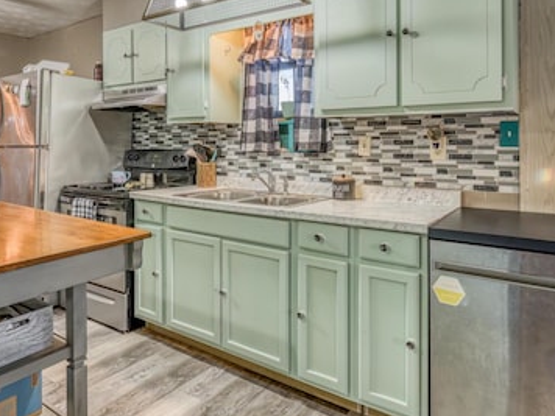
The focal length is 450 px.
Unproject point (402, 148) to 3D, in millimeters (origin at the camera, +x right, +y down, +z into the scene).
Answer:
(668, -320, 2367)

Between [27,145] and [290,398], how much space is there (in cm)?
259

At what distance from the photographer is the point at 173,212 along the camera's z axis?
2620 millimetres

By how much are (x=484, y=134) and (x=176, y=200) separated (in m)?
1.65

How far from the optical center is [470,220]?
1861 mm

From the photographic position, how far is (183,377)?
7.96ft

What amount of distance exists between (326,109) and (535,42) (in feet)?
3.28

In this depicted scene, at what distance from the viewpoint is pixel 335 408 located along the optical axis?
2153 mm

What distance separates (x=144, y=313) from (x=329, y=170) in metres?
1.45

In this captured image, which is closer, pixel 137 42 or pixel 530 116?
pixel 530 116

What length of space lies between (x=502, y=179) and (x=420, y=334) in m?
0.84

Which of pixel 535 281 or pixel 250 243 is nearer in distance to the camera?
pixel 535 281

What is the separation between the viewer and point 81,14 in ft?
13.3

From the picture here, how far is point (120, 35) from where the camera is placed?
3341 mm

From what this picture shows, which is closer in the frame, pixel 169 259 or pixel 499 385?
pixel 499 385

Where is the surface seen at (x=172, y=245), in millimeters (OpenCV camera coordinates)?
(-604, 207, 2658)

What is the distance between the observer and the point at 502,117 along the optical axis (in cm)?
206

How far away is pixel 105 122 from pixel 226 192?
1.35 metres

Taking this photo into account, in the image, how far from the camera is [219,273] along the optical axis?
2434 mm

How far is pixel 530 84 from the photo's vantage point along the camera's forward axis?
1.99 m

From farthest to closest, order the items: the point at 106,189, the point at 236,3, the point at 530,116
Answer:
1. the point at 106,189
2. the point at 236,3
3. the point at 530,116

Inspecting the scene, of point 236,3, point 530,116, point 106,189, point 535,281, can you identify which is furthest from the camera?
point 106,189

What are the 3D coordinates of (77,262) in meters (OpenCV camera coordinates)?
(-0.66, 0.18, 1.54)
